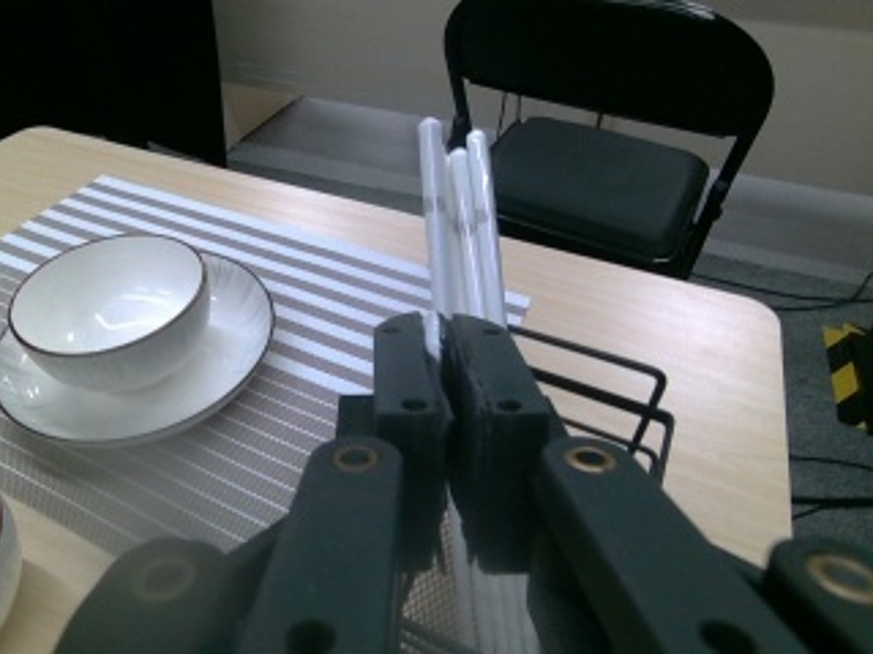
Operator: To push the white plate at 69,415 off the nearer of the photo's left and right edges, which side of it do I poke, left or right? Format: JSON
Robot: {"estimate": "right"}
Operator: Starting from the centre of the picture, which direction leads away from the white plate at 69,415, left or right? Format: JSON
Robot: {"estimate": "right"}
